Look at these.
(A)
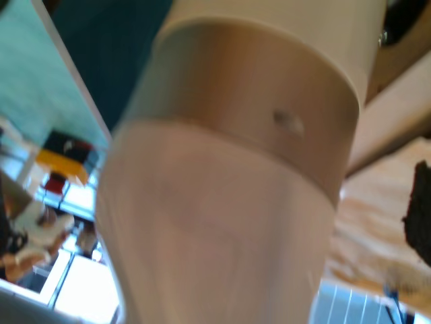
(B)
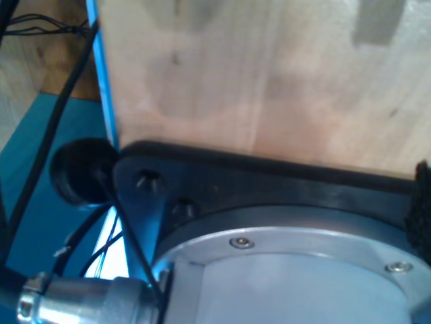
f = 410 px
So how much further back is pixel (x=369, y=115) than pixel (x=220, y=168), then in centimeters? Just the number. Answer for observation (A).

16.4

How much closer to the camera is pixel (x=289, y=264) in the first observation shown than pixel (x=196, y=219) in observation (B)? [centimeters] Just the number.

2.4

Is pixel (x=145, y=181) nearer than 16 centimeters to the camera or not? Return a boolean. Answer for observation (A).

true

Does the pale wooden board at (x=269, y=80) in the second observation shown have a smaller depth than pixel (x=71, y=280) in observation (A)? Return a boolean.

true

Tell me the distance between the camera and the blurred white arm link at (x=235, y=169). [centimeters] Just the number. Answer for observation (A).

11.8

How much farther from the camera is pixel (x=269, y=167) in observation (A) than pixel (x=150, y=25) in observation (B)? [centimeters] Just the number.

2.3

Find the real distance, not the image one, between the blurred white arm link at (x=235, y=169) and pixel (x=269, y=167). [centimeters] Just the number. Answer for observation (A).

1.0

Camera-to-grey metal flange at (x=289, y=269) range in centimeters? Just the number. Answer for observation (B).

13.3

